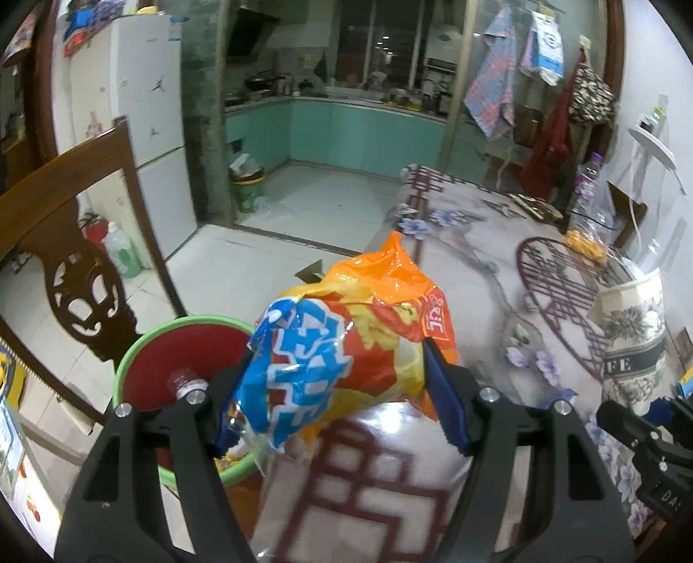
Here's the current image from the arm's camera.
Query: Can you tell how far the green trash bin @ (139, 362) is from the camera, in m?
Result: 0.29
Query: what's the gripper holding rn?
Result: a shiny orange, blue and yellow plastic package
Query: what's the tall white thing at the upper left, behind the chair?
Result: a refrigerator
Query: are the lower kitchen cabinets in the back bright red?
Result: no, they're teal green
